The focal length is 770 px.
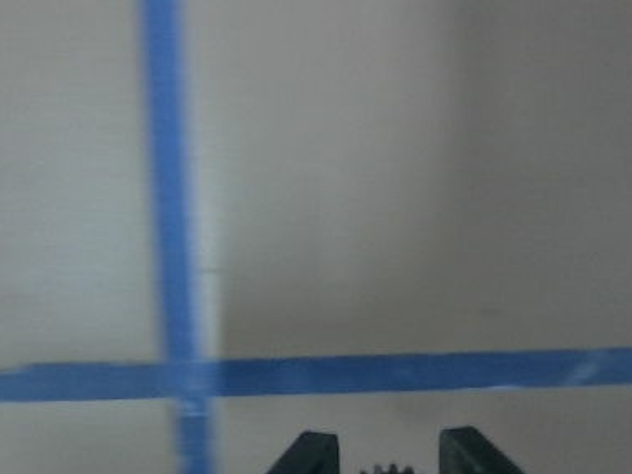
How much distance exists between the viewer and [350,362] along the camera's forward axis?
0.20 meters

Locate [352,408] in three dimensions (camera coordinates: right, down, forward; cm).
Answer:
(1.0, 4.5, 20.7)

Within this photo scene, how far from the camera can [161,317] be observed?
20.1 centimetres

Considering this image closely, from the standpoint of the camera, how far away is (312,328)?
0.666 ft

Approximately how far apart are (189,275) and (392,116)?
66mm

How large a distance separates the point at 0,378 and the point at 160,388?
41mm

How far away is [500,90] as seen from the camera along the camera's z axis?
0.20 m

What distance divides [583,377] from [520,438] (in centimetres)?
2.4

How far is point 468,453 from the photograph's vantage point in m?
0.14

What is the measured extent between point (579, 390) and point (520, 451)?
0.02 m

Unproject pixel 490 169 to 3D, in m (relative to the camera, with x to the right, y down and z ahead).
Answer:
(0.045, -0.017, 0.198)

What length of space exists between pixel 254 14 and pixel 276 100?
0.02 meters

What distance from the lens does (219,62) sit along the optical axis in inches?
7.53

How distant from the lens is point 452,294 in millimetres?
203

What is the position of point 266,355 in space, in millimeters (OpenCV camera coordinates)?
(-13, 31, 204)

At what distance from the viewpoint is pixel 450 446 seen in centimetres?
14.4

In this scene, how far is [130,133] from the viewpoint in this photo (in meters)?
0.19

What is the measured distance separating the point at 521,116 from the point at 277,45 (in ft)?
0.21
